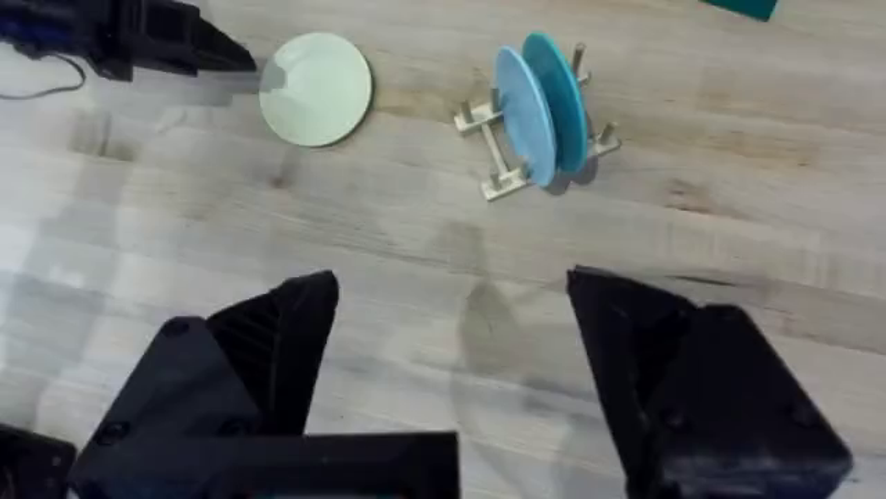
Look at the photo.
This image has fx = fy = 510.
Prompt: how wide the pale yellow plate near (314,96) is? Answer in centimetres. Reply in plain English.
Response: The true width of the pale yellow plate near (314,96) is 11.3 centimetres.

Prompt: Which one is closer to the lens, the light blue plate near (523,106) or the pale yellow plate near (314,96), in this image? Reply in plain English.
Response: Between the light blue plate near (523,106) and the pale yellow plate near (314,96), the one that comes first in depth is the light blue plate.

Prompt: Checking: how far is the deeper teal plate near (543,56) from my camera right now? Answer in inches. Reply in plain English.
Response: From the lens, the deeper teal plate near (543,56) is about 14.8 inches away.

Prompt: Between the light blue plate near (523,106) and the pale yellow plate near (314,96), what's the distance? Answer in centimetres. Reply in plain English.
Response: Taking depth into account, the light blue plate near (523,106) and the pale yellow plate near (314,96) are 22.3 centimetres apart.

